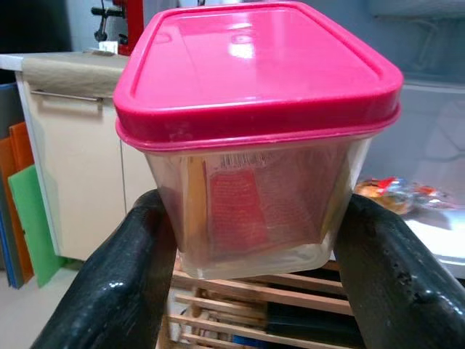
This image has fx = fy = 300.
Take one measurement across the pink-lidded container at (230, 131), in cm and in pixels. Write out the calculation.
Physical span ≈ 6.4 cm
Endpoints: (120, 77), (352, 191)
Apparent span = √((352 − 120)² + (191 − 77)²) = 258 px
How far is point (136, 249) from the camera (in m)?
0.065
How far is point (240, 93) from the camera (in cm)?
6.0
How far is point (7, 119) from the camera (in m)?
0.871
